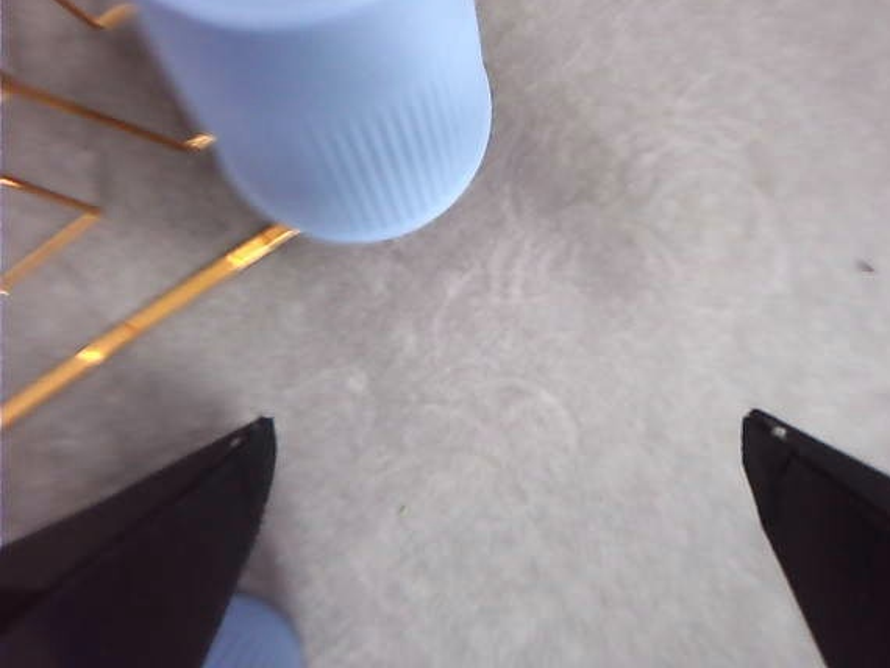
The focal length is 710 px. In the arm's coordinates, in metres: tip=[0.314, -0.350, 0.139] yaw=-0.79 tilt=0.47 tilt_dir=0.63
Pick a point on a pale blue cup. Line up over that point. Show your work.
Pale blue cup: at (317, 39)
Spot straight below the gripper: (485, 405)
Offset right in the picture ≈ -0.033 m
Offset up in the picture ≈ 0.066 m
Picture right, in the arm's axes = (cos(yaw), sin(yaw)) = (cos(-0.79), sin(-0.79)) = (0.704, -0.710)
Picture up, in the arm's axes = (-sin(yaw), cos(yaw)) = (0.710, 0.704)
Move = offset right × picture right + offset up × picture up = -0.033 × (0.704, -0.710) + 0.066 × (0.710, 0.704) = (0.024, 0.070) m
Goal = tip + move = (0.314, -0.350) + (0.024, 0.070) = (0.338, -0.280) m
Length of the move = √(0.024² + 0.070²) = 0.074 m
Lined up before the move (within 0.02 m)? 0.074 ≥ 0.02, so no
